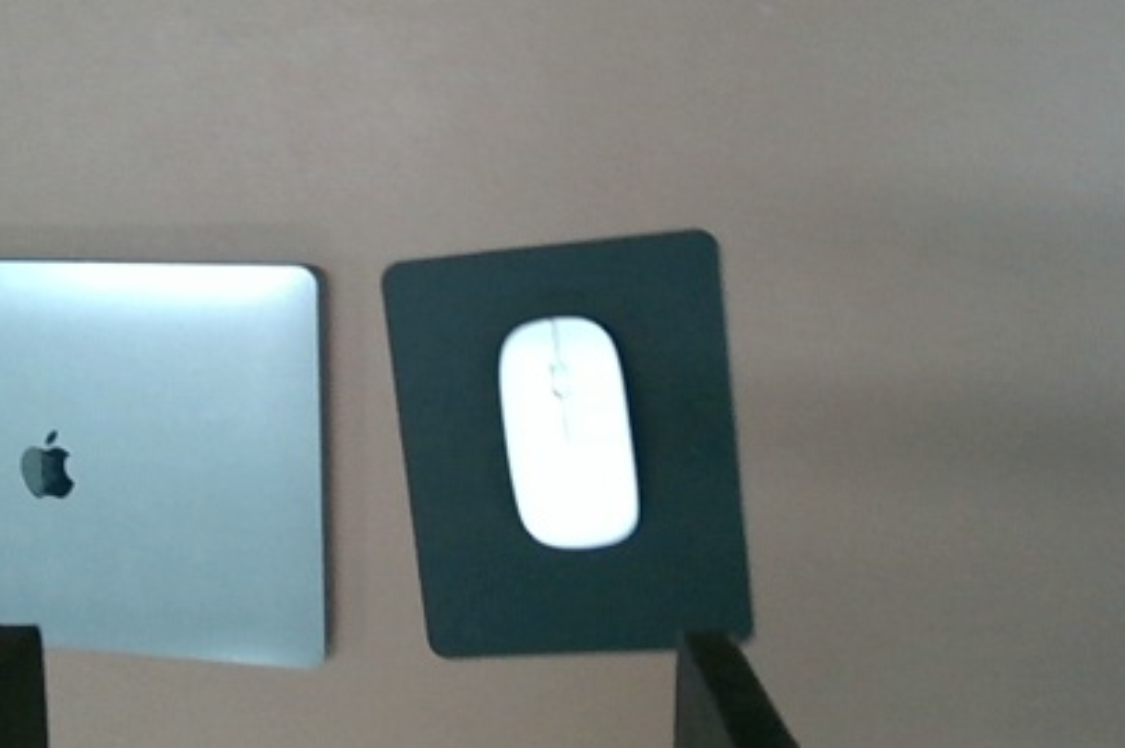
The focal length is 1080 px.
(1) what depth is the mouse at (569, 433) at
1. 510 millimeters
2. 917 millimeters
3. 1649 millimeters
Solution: 1
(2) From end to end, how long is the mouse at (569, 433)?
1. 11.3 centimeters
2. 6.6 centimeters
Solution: 1
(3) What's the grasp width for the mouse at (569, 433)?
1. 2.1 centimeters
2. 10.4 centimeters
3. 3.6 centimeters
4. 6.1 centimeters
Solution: 4
